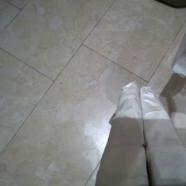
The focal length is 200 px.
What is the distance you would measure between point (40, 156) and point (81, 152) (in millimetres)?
158

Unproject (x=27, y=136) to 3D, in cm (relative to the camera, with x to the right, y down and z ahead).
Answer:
(-25.4, 17.2, 81.4)

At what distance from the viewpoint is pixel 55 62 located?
2.933 feet

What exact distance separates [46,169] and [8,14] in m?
0.716

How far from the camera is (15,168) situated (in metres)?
0.785

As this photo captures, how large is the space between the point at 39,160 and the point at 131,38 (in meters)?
0.642

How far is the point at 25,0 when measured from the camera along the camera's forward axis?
3.281ft

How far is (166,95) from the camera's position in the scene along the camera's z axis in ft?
2.614

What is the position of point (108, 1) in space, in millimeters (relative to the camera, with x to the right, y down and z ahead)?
(75, -435, 959)

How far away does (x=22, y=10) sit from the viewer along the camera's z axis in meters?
0.984

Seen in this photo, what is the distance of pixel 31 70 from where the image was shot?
2.928 ft

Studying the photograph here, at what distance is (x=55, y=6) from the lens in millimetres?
977

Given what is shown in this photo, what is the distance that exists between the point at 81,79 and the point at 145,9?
0.458 metres

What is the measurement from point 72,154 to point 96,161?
0.096 m

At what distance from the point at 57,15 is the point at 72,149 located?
613mm

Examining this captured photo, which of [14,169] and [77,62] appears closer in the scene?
[14,169]

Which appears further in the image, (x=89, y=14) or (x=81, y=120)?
(x=89, y=14)

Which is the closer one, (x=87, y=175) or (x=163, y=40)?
(x=87, y=175)

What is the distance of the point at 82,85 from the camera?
85.1cm

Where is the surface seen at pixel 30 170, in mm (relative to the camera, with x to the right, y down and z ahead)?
(-232, 296, 775)

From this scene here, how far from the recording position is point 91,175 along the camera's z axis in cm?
74.4
